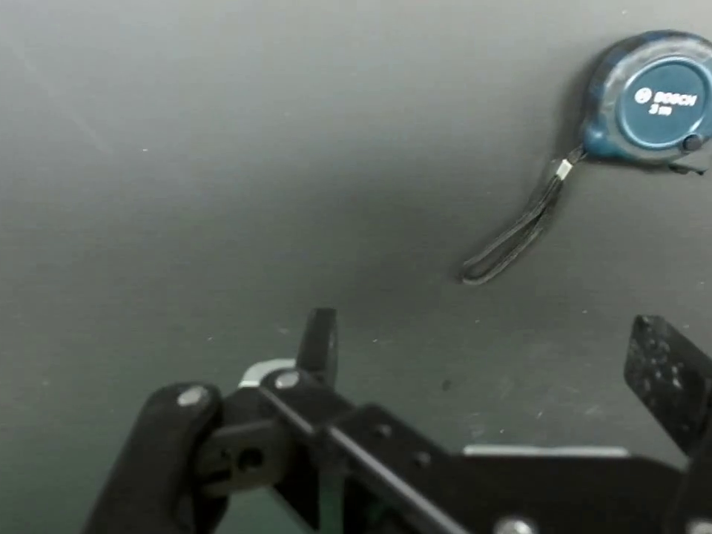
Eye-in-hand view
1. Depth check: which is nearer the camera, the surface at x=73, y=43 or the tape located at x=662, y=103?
The tape located at x=662, y=103.
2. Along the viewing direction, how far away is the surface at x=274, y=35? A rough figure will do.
297mm.
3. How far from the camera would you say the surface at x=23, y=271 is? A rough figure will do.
388mm.
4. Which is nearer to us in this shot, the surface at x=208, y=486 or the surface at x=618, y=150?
The surface at x=208, y=486.
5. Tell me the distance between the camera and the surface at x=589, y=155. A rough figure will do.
286mm.
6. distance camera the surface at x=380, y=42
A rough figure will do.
290mm.
